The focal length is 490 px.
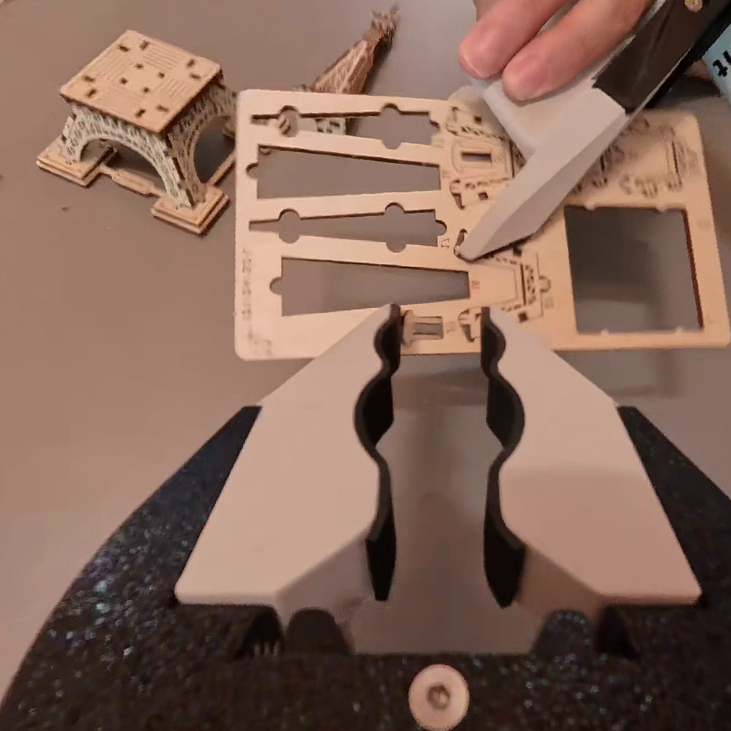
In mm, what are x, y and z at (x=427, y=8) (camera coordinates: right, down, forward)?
(44, -233, 315)

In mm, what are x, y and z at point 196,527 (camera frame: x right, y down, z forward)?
(-24, 24, 77)

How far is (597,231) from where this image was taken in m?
0.247

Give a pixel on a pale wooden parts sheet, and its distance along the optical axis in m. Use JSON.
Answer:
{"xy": [648, 171], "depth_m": 0.163}

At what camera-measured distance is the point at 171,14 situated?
0.303 metres

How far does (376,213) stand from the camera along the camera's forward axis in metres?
0.159

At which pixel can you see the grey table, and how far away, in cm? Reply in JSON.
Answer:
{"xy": [50, 379], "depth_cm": 21.6}

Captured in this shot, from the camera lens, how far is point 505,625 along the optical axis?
0.577 ft

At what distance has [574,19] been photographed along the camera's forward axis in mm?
144

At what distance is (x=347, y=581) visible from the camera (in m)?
0.070

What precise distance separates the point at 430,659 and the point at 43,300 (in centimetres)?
23.1

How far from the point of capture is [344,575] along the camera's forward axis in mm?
69

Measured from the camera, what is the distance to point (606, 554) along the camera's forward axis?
0.064m
